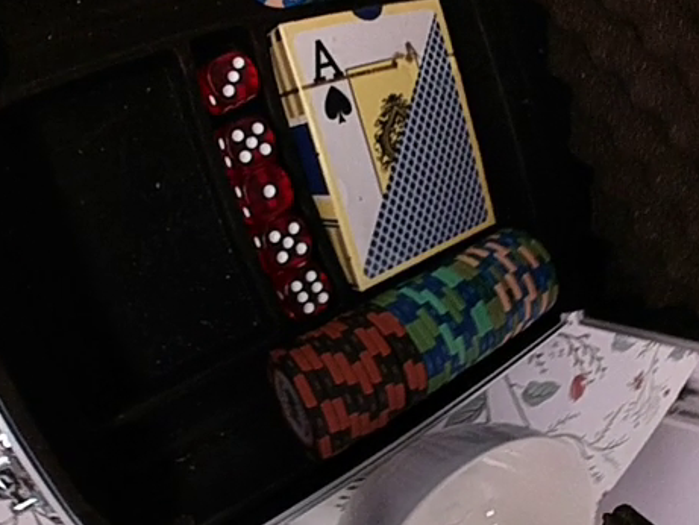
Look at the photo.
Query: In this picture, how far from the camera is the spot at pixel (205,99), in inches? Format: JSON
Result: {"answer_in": 5.9}
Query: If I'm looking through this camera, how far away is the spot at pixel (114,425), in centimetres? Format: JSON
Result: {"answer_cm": 13.9}
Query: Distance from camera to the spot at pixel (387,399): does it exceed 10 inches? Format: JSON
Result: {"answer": false}
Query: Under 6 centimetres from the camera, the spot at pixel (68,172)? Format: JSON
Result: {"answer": false}
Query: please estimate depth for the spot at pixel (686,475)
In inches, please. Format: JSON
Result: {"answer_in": 13.4}
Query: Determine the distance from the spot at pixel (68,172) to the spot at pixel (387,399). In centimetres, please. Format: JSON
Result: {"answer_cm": 11.8}
